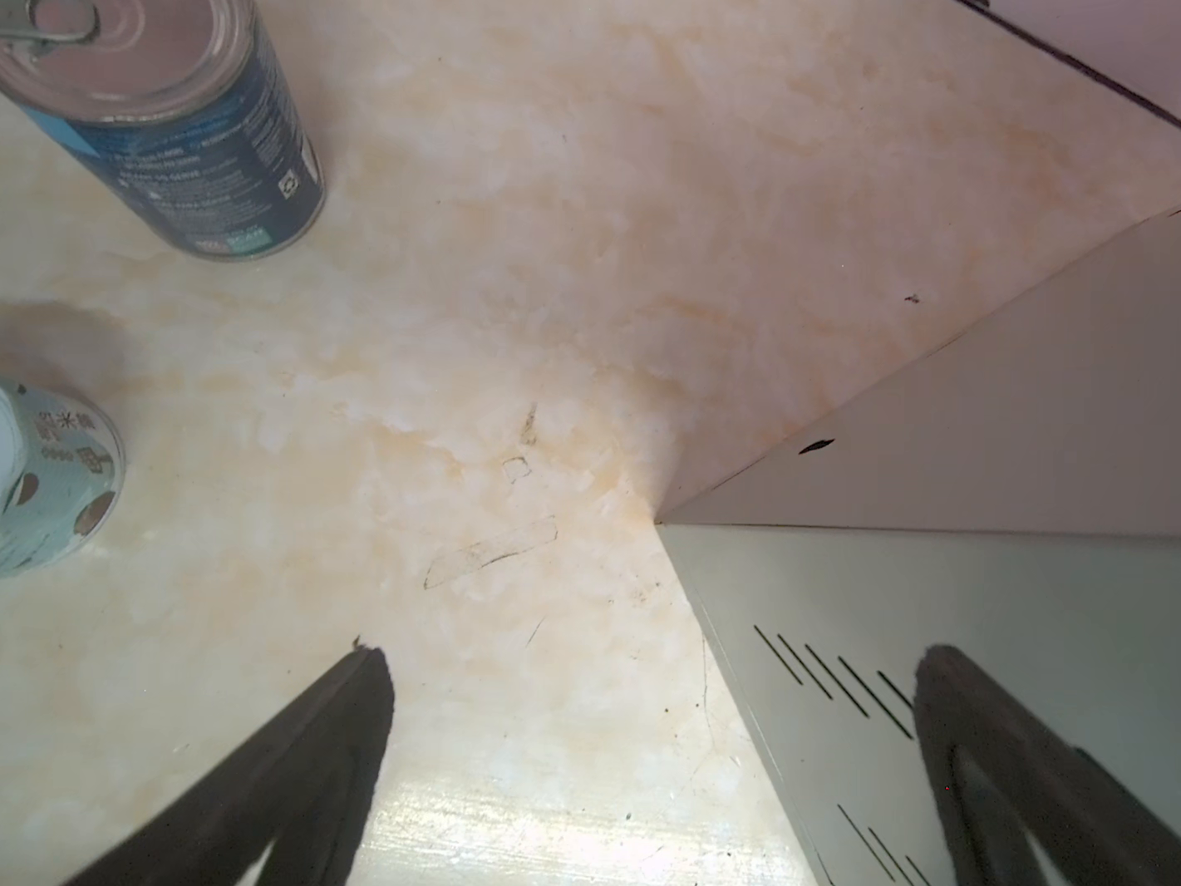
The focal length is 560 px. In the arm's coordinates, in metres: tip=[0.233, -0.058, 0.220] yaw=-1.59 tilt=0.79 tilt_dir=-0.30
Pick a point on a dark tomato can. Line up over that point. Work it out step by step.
Dark tomato can: at (98, 7)
Going straight down, the gripper lands at: (530, 590)
Offset right in the image ≈ -0.167 m
Offset up in the image ≈ 0.188 m
Image right, in the arm's axes = (cos(yaw), sin(yaw)) = (cos(-1.59), sin(-1.59)) = (-0.019, -1.000)
Image up, in the arm's axes = (-sin(yaw), cos(yaw)) = (1.000, -0.019)
Move = offset right * image right + offset up * image up = -0.167 * (-0.019, -1.000) + 0.188 * (1.000, -0.019) = (0.191, 0.163) m
Target = tip + move = (0.233, -0.058) + (0.191, 0.163) = (0.424, 0.105) m
Length of the move = sqrt(0.191^2 + 0.163^2) = 0.251 m
Lined up already (within 0.02 m)? 0.251 >= 0.02, so no
